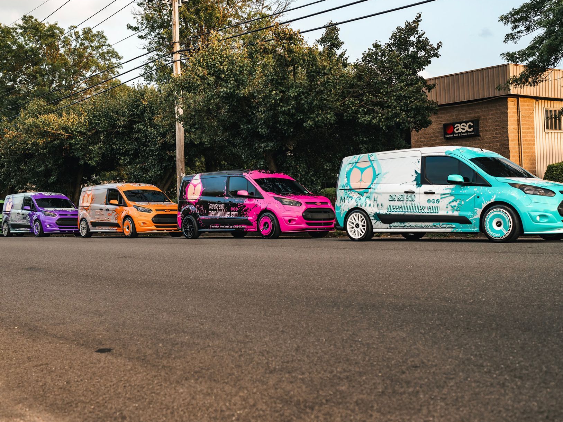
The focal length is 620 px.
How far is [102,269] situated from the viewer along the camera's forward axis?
10616 mm

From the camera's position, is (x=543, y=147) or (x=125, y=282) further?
(x=543, y=147)

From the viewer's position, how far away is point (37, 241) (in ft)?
66.8

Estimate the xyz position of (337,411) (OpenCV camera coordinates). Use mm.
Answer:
(314, 1116, 3436)

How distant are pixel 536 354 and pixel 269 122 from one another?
16.2 meters

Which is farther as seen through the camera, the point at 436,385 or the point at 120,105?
the point at 120,105

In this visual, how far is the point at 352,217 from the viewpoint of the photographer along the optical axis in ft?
49.5

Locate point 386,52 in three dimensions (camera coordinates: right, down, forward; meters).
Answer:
(3.44, -5.21, 20.15)

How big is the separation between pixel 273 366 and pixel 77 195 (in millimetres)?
35251

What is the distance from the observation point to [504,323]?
5104 millimetres

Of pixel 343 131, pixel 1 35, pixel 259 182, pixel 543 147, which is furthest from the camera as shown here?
pixel 1 35

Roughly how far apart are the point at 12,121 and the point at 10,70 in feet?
43.0

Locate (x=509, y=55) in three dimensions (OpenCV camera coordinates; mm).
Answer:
(7055, -4819, 19041)

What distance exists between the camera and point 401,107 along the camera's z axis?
63.6 feet

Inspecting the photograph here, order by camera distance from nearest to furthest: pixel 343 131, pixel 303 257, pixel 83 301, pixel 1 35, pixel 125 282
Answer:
pixel 83 301, pixel 125 282, pixel 303 257, pixel 343 131, pixel 1 35

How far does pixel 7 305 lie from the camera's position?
7.61m

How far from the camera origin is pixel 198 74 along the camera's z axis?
21275 millimetres

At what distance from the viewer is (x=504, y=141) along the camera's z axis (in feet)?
85.3

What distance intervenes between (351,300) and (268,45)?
48.6 feet

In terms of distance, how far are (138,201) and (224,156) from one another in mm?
7486

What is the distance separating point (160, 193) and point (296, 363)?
20077mm

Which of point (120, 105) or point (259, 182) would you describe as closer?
point (259, 182)

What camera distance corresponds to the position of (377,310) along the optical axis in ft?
19.3
